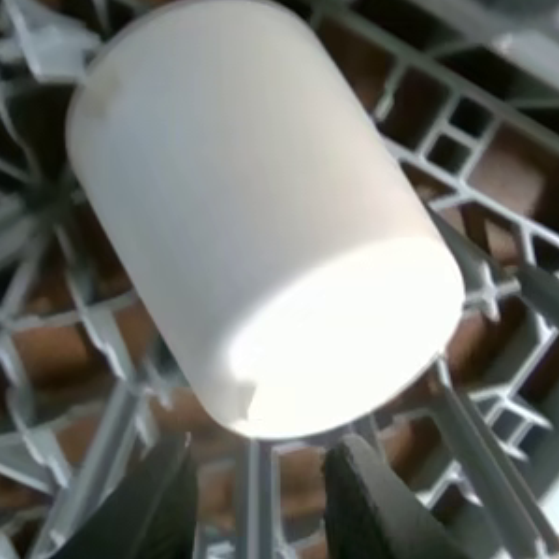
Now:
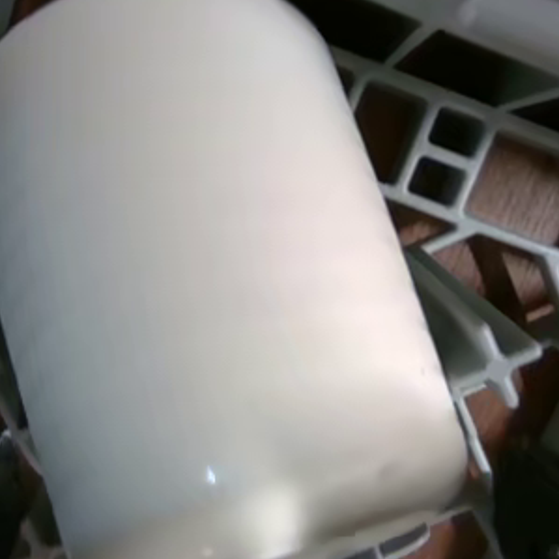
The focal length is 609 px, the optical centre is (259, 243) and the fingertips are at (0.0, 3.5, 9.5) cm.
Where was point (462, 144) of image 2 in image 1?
[473, 127]
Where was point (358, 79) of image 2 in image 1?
[398, 63]
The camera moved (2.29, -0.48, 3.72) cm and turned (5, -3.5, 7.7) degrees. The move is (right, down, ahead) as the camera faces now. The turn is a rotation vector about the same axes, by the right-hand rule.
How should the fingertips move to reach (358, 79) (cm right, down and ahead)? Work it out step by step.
Same point in image 1: (398, 63)
Lens distortion: small
With the camera's turn undone = (398, 63) rotated by (-5, 3.5, -7.7) degrees = (412, 98)
Disparity in x = 412 - 358 = 54 px
Pixels from centre = 412 - 259 = 153 px
Depth = (focal length * move right - pixels from centre * move ahead) / disparity = (609 * 2.29 - 153 * 3.72) / 54 = (1394.61 - 569.16) / 54 = 825.45 / 54 = 15.3 cm
Right of the camera = (x - centre x) * depth / focal length = (358 - 259) * 15.3 / 609 = 2.5 cm
Down from the camera = (y - centre y) * depth / focal length = (79 - 243) * 15.3 / 609 = -4.1 cm
From the fingertips = (right, down, depth) - fingertips = (2.5, -4.1, 15.3) - (0.0, 3.5, 9.5) = (2.5, -7.6, 5.8) cm
If I closed now, would that point be between the fingertips? no
